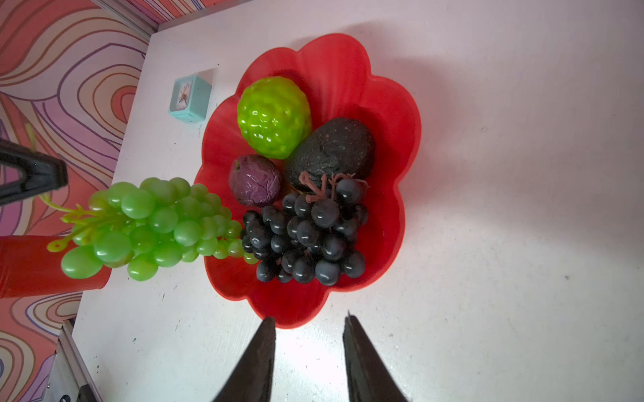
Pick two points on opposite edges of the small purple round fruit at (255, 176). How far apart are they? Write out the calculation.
Actual span ~ 5.3 cm
Edge pixels: (255, 154), (255, 206)
Apparent span = 206 - 154 = 52 px
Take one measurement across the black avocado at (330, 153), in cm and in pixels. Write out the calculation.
Actual span ~ 8.8 cm
Edge pixels: (284, 165), (375, 142)
Apparent span = sqrt((375 - 284)**2 + (165 - 142)**2) = 94 px
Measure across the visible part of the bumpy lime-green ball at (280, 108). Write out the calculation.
Actual span ~ 7.2 cm
Edge pixels: (247, 142), (300, 89)
Apparent span = sqrt((300 - 247)**2 + (142 - 89)**2) = 75 px
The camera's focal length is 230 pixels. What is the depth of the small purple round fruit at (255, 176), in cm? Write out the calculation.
Distance from the camera = focal length * actual span / apparent span = 230 * 5.3 / 52 = 23.4 cm
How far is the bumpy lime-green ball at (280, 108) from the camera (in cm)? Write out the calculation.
Distance from the camera = focal length * actual span / apparent span = 230 * 7.2 / 75 = 22.1 cm
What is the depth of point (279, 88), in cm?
21.5
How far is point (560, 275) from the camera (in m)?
0.149
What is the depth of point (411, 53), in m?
0.224
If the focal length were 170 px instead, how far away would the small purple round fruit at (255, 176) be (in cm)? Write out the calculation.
Distance from the camera = focal length * actual span / apparent span = 170 * 5.3 / 52 = 17.3 cm
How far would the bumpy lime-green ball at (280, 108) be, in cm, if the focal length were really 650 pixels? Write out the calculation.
Distance from the camera = focal length * actual span / apparent span = 650 * 7.2 / 75 = 62.4 cm
